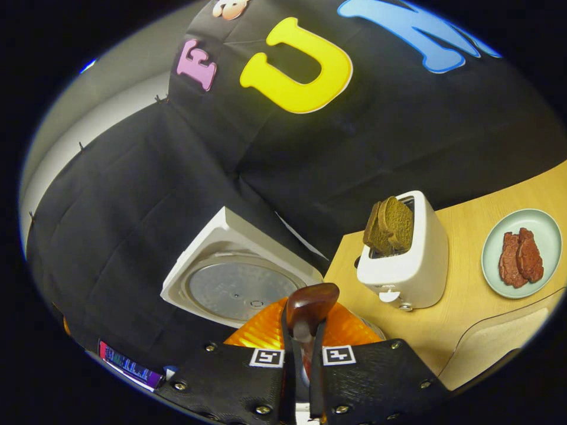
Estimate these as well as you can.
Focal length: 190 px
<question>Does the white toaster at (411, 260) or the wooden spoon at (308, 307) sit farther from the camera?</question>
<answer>the white toaster</answer>
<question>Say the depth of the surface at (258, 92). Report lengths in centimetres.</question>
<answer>42.5 cm</answer>
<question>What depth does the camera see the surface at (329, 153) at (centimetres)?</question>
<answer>45.5 cm</answer>
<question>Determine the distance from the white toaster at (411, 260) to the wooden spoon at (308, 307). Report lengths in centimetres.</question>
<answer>21.3 cm</answer>
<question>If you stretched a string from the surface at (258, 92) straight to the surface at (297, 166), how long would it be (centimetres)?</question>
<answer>27.8 cm</answer>
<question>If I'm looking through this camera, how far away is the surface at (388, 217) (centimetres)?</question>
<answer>27.0 cm</answer>
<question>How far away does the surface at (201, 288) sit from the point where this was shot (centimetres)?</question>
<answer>24.5 cm</answer>
